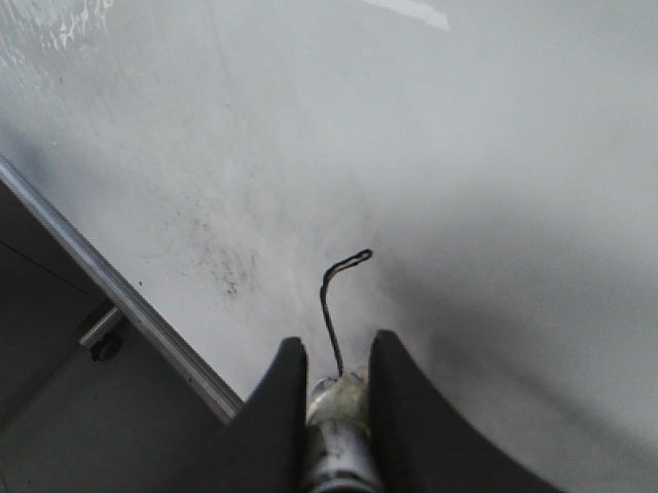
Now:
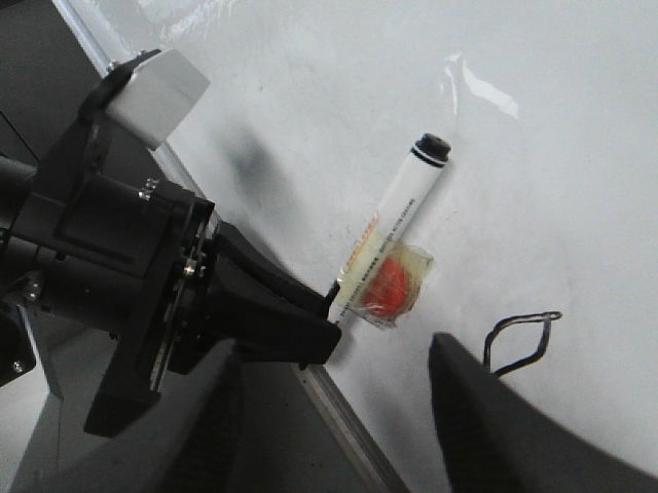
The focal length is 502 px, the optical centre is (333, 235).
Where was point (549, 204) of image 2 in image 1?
[334, 133]
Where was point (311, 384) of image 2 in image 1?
[197, 379]
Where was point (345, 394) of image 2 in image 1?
[230, 381]
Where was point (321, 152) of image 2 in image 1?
[131, 132]
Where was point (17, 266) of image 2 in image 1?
moved
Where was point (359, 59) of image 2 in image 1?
[128, 17]
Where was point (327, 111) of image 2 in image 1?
[121, 85]
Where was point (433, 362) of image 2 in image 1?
on the gripper
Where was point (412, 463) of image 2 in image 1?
hidden
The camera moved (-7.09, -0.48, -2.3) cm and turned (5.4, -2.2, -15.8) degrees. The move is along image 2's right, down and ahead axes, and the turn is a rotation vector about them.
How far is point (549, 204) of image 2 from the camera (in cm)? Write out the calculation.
Match in image 1: (334, 133)
Lens distortion: small
Without the rotation = (334, 133) rotated by (-5.4, 2.2, 15.8) degrees = (374, 187)
Disparity in x = 374 - 549 = -175 px
Pixels from centre = 374 - 333 = 41 px
Depth = (focal length * move right - pixels from centre * move ahead) / disparity = (502 * (-7.09) - 41 * (-2.3)) / (-175) = (-3559.18 - (-94.3)) / (-175) = -3464.88 / (-175) = 19.8 cm
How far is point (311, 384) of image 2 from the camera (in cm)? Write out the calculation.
Match in image 1: (197, 379)
Lens distortion: small
Without the rotation = (197, 379) rotated by (-5.4, 2.2, 15.8) degrees = (173, 388)
Disparity in x = 173 - 311 = -138 px
Pixels from centre = 173 - 333 = -160 px
Depth = (focal length * move right - pixels from centre * move ahead) / disparity = (502 * (-7.09) - (-160) * (-2.3)) / (-138) = (-3559.18 - 368) / (-138) = -3927.18 / (-138) = 28.5 cm
